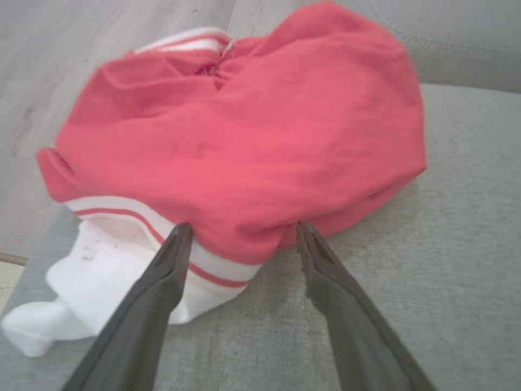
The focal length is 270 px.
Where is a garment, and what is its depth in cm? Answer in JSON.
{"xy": [243, 139], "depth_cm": 12.1}
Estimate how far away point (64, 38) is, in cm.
91.7
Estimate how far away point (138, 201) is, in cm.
11.7
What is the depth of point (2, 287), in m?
0.468
